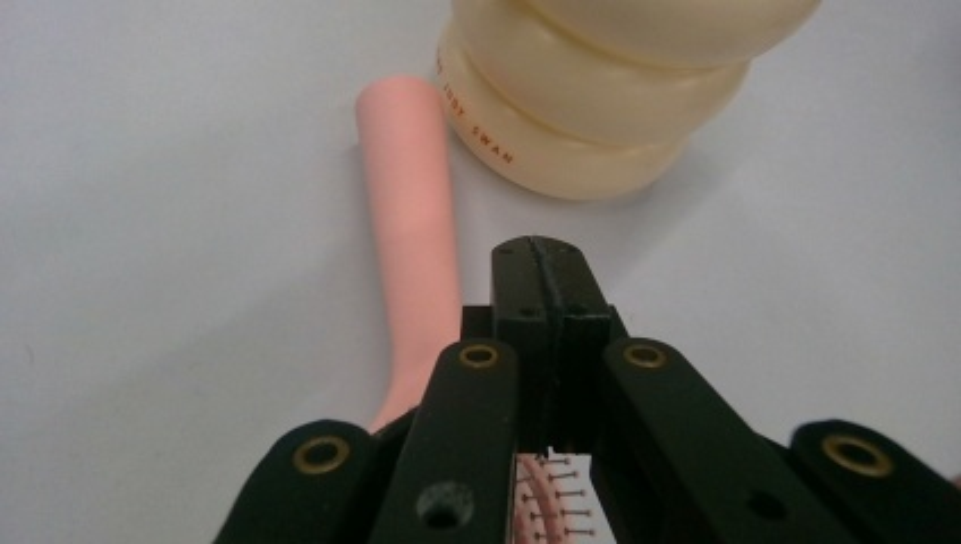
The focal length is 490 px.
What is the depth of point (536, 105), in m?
0.148
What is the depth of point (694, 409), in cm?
6.1
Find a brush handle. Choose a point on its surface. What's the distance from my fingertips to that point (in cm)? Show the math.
Where the fingertips would meet: pixel (524, 281), depth ≈ 11.2 cm
Brush handle: pixel (402, 130), depth ≈ 15.9 cm
Forward = object depth - fingertip depth = 15.9 - 11.2 = 4.7 cm
Right of the fingertips ≈ -3.5 cm
Down from the fingertips ≈ -4.8 cm
Total distance = √(forward² + right² + down²) = √(4.7² + (-3.5)² + (-4.8)²) = 7.6 cm
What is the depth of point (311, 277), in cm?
15.7
